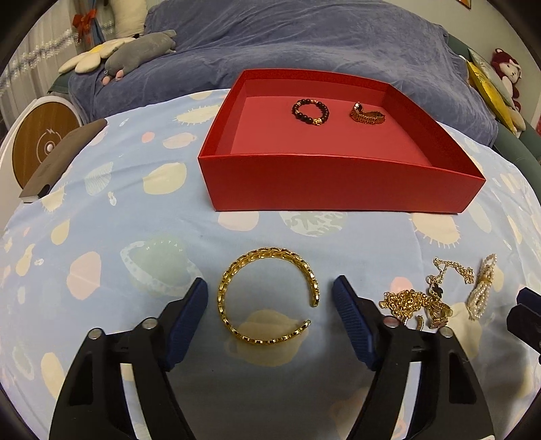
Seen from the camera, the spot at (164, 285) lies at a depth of 12cm.
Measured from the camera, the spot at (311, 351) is 10cm away.
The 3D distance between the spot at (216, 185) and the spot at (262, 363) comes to 11cm.
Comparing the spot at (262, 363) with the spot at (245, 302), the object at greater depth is the spot at (245, 302).
